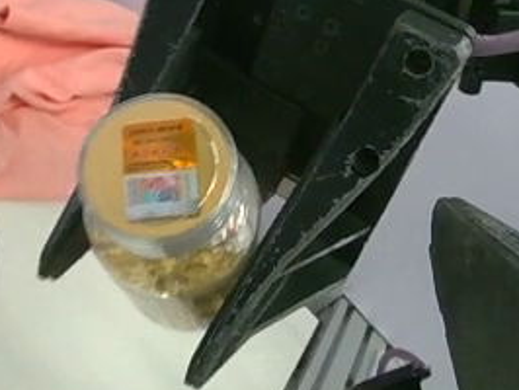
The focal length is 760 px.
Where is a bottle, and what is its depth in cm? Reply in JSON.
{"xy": [170, 192], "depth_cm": 18.4}
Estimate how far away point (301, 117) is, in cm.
25.6
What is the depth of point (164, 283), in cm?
20.0
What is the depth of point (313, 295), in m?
0.255
